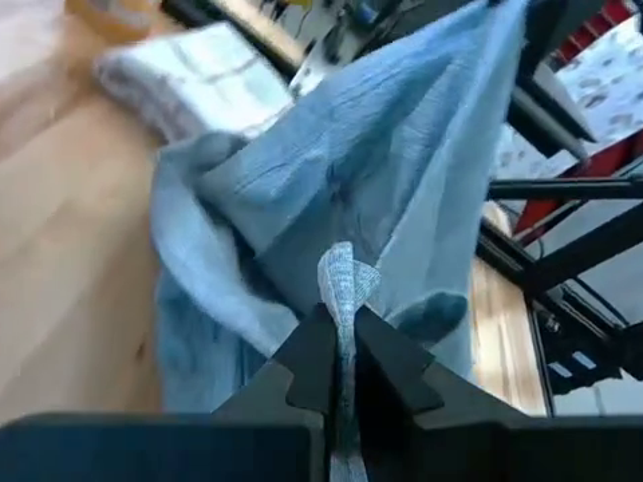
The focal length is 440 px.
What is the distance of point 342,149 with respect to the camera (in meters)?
0.172

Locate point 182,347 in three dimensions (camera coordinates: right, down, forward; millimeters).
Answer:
(-83, 64, 254)

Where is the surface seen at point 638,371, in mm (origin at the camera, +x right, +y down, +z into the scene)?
(512, 212, 720)

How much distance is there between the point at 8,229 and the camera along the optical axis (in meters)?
0.253

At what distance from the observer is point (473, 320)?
524 millimetres

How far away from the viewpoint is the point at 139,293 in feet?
0.931

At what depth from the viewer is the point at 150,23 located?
1.393 ft

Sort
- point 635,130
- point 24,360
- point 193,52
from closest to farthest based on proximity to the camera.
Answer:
point 24,360 → point 193,52 → point 635,130

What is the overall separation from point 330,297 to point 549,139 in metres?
1.079

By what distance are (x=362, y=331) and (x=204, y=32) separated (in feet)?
1.502

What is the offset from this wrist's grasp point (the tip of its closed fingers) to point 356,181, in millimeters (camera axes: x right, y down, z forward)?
(10, -44, 67)

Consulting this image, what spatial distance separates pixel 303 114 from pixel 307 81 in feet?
1.339

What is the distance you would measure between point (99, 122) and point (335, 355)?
339 mm

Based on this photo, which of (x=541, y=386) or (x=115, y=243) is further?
(x=541, y=386)

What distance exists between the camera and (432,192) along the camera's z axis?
16.2 cm

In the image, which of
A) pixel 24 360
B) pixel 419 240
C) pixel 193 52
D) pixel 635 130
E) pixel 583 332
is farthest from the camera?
pixel 635 130

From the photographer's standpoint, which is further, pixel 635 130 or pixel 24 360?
pixel 635 130

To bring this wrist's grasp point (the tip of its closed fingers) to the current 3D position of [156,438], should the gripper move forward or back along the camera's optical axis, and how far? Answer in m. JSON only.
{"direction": "back", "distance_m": 0.075}

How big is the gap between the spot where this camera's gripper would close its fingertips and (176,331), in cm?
17.8

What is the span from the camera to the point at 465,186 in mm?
167

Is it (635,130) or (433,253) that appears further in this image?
(635,130)

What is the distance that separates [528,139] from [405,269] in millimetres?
1022

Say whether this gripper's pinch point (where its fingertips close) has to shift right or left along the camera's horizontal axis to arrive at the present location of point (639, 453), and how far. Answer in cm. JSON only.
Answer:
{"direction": "right", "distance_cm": 2.2}

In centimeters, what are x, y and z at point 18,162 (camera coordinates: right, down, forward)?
(-20.5, -5.3, 28.0)

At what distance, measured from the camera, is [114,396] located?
0.786 feet

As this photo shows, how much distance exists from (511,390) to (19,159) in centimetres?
51.4

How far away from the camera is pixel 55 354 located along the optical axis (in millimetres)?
233
